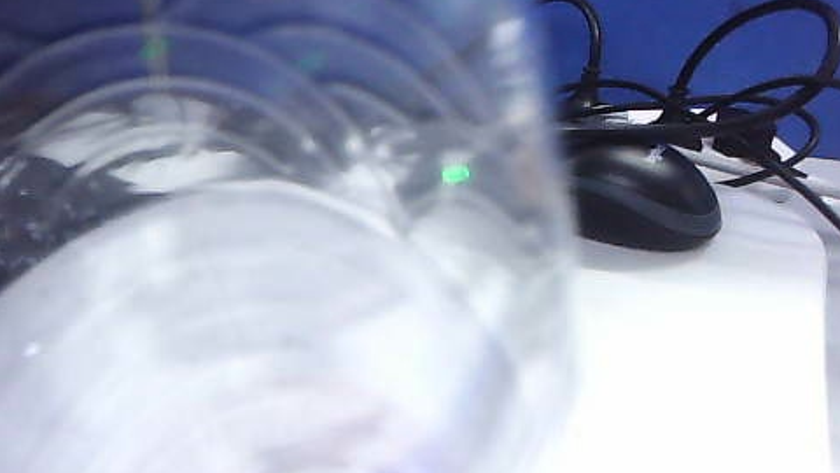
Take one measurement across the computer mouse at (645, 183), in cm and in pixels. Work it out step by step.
Actual span ~ 4.2 cm
Edge pixels: (645, 146), (645, 249)
Span in pixels = 249 - 146 = 103 px
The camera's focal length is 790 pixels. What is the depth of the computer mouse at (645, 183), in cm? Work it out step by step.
Distance = focal length * actual span / span in pixels = 790 * 4.2 / 103 = 32.2 cm
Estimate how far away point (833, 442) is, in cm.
29.5
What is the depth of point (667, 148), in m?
0.325
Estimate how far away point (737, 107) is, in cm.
41.4
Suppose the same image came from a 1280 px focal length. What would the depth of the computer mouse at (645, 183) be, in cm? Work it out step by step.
Distance = focal length * actual span / span in pixels = 1280 * 4.2 / 103 = 52.2 cm
